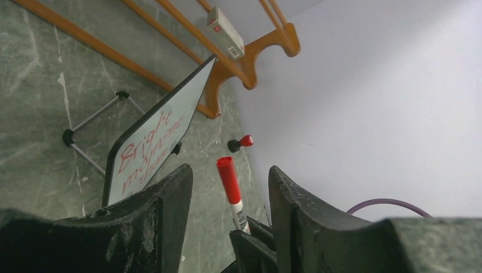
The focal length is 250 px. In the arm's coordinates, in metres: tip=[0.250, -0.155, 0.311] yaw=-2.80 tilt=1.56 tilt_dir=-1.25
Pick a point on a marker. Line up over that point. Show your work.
Marker: at (225, 164)
Where the gripper would land: (9, 238)
Error right in the picture ≈ 0.009 m
Error up in the picture ≈ 0.010 m
Picture right, in the arm's axes = (cos(yaw), sin(yaw)) = (cos(-2.80), sin(-2.80)) = (-0.942, -0.335)
Picture up, in the arm's axes = (-sin(yaw), cos(yaw)) = (0.335, -0.942)
Move = error right × picture right + error up × picture up = 0.009 × (-0.942, -0.335) + 0.010 × (0.335, -0.942) = (-0.005, -0.012) m
New position = tip + move = (0.250, -0.155) + (-0.005, -0.012) = (0.245, -0.167) m
Distance to move = √((-0.005)² + (-0.012)²) = 0.013 m
Lined up already (within 0.02 m)? 0.013 < 0.02, so yes
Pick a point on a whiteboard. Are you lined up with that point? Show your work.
Whiteboard: at (141, 150)
Where the gripper would land: (9, 238)
Error right in the picture ≈ 0.037 m
Error up in the picture ≈ 0.092 m
Picture right, in the arm's axes = (cos(yaw), sin(yaw)) = (cos(-2.80), sin(-2.80)) = (-0.942, -0.335)
Picture up, in the arm's axes = (-sin(yaw), cos(yaw)) = (0.335, -0.942)
Move = error right × picture right + error up × picture up = 0.037 × (-0.942, -0.335) + 0.092 × (0.335, -0.942) = (-0.004, -0.099) m
New position = tip + move = (0.250, -0.155) + (-0.004, -0.099) = (0.246, -0.254) m
Distance to move = √((-0.004)² + (-0.099)²) = 0.099 m
Lined up (within 0.02 m)? 0.099 ≥ 0.02, so no
